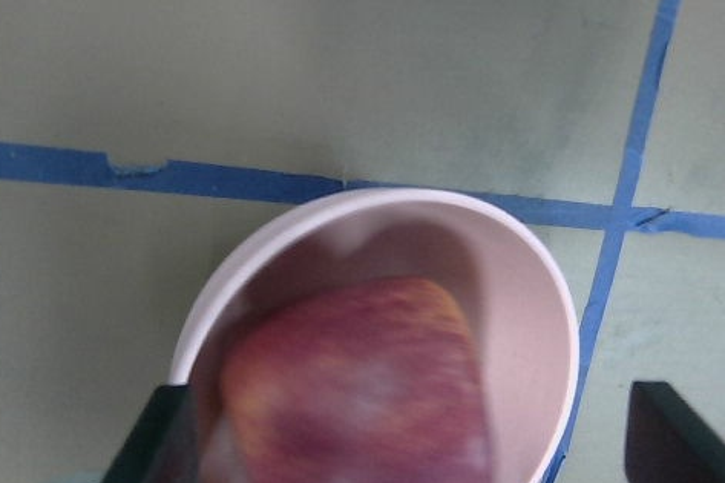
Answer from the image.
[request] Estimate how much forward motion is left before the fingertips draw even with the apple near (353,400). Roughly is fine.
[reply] ~2 centimeters
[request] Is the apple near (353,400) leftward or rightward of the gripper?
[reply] Left
